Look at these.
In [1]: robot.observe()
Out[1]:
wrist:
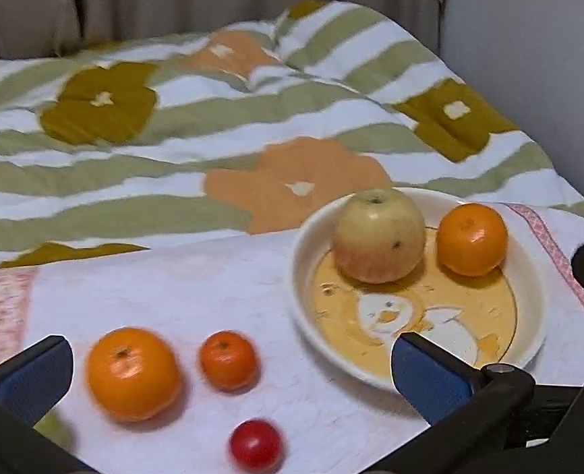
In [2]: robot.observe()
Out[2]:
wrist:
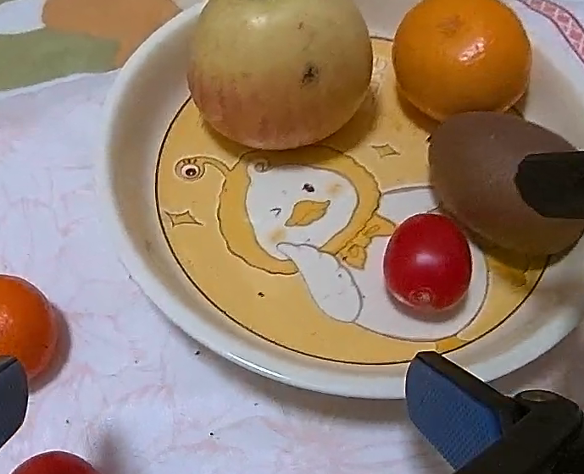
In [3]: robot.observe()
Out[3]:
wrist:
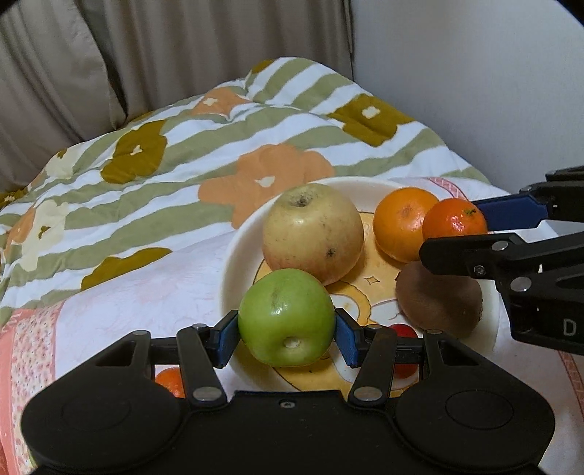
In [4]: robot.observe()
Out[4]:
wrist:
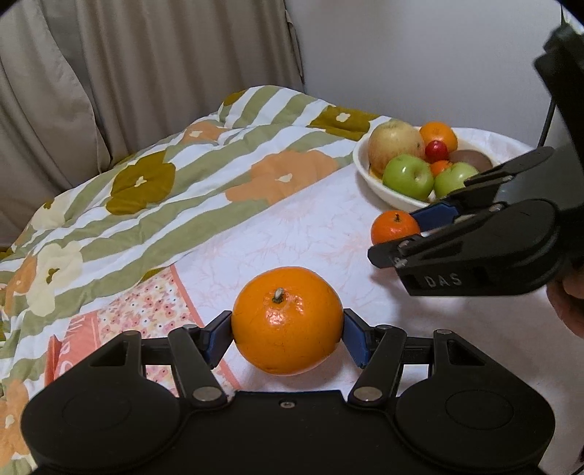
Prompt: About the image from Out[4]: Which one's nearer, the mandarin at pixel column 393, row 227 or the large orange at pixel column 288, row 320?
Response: the large orange

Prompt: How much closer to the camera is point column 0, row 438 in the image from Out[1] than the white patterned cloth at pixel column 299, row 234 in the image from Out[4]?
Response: 20.3cm

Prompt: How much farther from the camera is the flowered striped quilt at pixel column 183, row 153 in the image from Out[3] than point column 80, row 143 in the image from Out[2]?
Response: 37.2cm

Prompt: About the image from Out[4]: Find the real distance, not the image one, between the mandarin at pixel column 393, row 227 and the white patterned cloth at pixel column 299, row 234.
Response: 10.5cm

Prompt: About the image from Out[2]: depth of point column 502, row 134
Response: 21.7cm

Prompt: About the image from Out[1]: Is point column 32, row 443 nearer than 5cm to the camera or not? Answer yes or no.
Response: no

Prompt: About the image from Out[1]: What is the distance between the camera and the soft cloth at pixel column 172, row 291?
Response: 38.3cm

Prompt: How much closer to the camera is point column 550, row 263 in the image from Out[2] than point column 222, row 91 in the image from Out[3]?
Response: 65.5cm

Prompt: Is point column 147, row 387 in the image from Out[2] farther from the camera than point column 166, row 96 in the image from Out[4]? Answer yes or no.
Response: no

